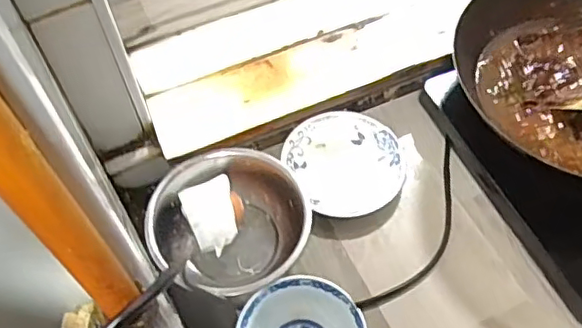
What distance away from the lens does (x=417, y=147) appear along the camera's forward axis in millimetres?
760

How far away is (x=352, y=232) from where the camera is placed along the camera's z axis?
27.83 inches

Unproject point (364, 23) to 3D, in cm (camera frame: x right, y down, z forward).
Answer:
(9.8, -18.7, 78.1)

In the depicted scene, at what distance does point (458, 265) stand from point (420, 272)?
0.046m

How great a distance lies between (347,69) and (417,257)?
9.86 inches

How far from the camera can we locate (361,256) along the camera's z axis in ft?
2.253

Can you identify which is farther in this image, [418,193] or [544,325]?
[418,193]

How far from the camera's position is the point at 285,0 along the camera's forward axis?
797 millimetres

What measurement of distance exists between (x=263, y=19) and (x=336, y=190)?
0.831 feet

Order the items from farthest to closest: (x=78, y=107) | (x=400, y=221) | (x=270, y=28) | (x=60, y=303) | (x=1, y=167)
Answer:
(x=270, y=28)
(x=400, y=221)
(x=78, y=107)
(x=60, y=303)
(x=1, y=167)

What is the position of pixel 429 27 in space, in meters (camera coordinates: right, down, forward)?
(0.180, -0.178, 0.766)

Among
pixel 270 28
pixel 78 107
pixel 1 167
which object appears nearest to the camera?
pixel 1 167

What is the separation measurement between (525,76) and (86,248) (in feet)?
2.041

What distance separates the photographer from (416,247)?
0.692 m

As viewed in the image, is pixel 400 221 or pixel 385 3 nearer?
pixel 400 221

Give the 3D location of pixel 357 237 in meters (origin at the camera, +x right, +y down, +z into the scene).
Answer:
(0.080, 0.088, 0.704)

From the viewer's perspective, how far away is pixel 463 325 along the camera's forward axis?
2.098ft

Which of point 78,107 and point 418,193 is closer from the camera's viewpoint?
point 78,107

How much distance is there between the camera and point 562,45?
2.469 ft

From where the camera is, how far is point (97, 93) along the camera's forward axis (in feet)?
2.076

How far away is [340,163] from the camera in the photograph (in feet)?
2.452

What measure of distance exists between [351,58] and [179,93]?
223mm

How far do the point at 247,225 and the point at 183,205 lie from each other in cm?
8.2
